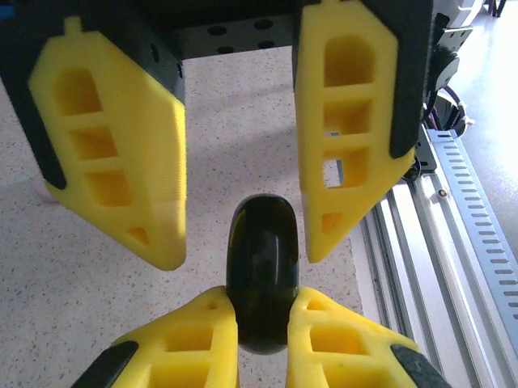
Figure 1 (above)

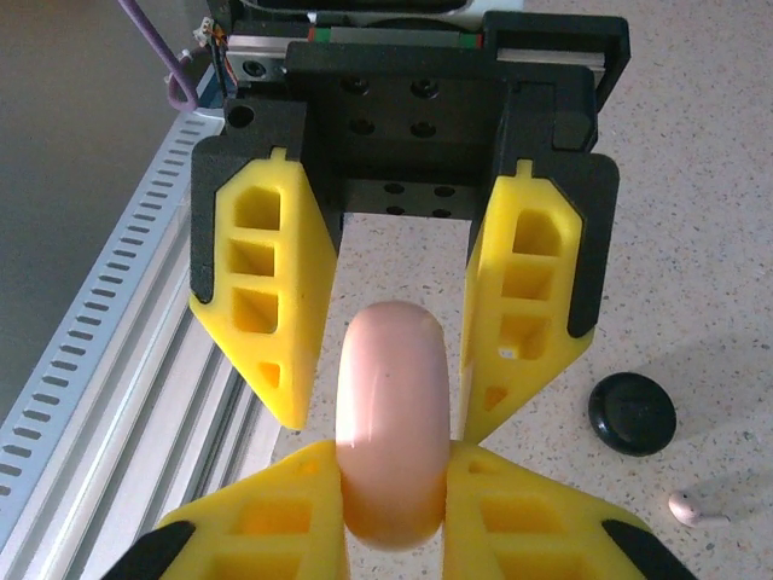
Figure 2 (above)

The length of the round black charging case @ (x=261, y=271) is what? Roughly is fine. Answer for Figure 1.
roughly 44 mm
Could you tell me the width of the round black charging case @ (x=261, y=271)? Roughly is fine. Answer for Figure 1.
roughly 19 mm
